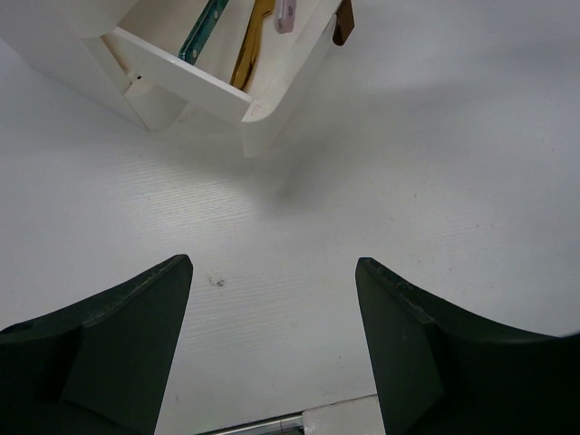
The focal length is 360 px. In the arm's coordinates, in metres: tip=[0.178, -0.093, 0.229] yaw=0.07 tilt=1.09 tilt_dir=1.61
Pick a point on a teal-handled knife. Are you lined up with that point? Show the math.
Teal-handled knife: pixel (208, 20)
Where the gripper would land, going straight down: (267, 283)
Error right in the image ≈ -0.052 m
Error up in the image ≈ 0.206 m
Image right, in the arm's axes = (cos(yaw), sin(yaw)) = (cos(0.07), sin(0.07)) = (0.998, 0.070)
Image up, in the arm's axes = (-sin(yaw), cos(yaw)) = (-0.070, 0.998)
Move = error right · image right + error up · image up = -0.052 · (0.998, 0.070) + 0.206 · (-0.070, 0.998) = (-0.066, 0.202) m
Target = tip + move = (0.178, -0.093) + (-0.066, 0.202) = (0.112, 0.109) m
Length of the move = √((-0.066)² + 0.202²) = 0.213 m
Lined up (within 0.02 m)? 0.213 ≥ 0.02, so no
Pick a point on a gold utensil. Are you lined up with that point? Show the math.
Gold utensil: pixel (248, 54)
Where the gripper would land, going straight down: (267, 283)
Error right in the image ≈ -0.020 m
Error up in the image ≈ 0.195 m
Image right, in the arm's axes = (cos(yaw), sin(yaw)) = (cos(0.07), sin(0.07)) = (0.998, 0.070)
Image up, in the arm's axes = (-sin(yaw), cos(yaw)) = (-0.070, 0.998)
Move = error right · image right + error up · image up = -0.020 · (0.998, 0.070) + 0.195 · (-0.070, 0.998) = (-0.034, 0.193) m
Target = tip + move = (0.178, -0.093) + (-0.034, 0.193) = (0.144, 0.100) m
Length of the move = √((-0.034)² + 0.193²) = 0.196 m
Lined up (within 0.02 m)? 0.196 ≥ 0.02, so no
